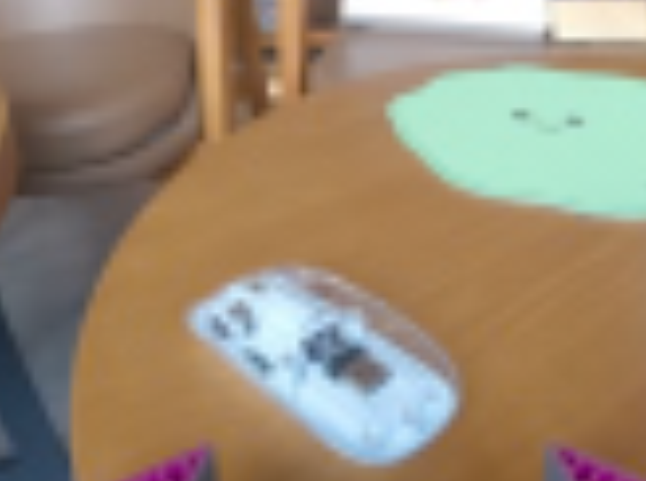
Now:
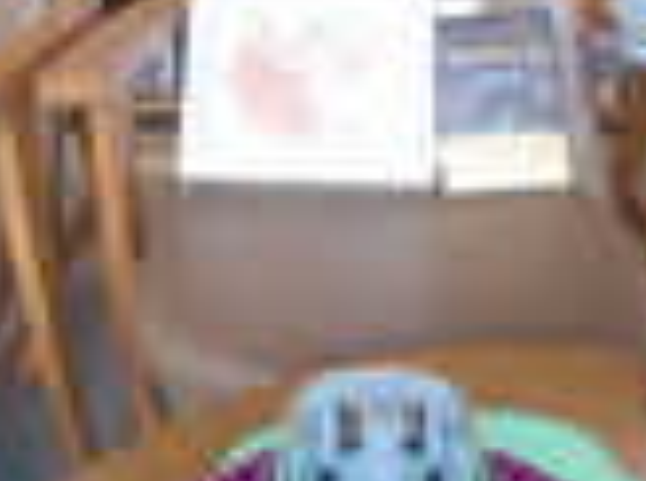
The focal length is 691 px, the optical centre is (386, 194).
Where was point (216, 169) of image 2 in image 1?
[372, 10]
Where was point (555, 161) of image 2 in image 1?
[642, 22]
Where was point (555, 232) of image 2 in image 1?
[643, 62]
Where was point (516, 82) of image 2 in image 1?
out of view
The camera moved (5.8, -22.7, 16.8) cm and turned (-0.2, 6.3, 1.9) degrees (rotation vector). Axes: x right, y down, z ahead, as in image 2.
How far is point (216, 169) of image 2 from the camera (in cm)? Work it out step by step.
In image 1: (372, 10)
Lens distortion: small
Without the rotation = (372, 10) rotated by (0.2, -6.3, -1.9) degrees = (289, 8)
Disparity in y = 8 - 169 = -161 px
Pixels from centre = 8 - 194 = -186 px
Depth = (focal length * move down - pixels from centre * move ahead) / disparity = (691 * (-22.7) - (-186) * 16.8) / (-161) = (-15685.7 - (-3124.8)) / (-161) = -12560.9 / (-161) = 78.0 cm
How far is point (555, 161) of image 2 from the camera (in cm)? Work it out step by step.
In image 1: (642, 22)
Lens distortion: too large to triangulate
Depth by eye ~ 80.7 cm
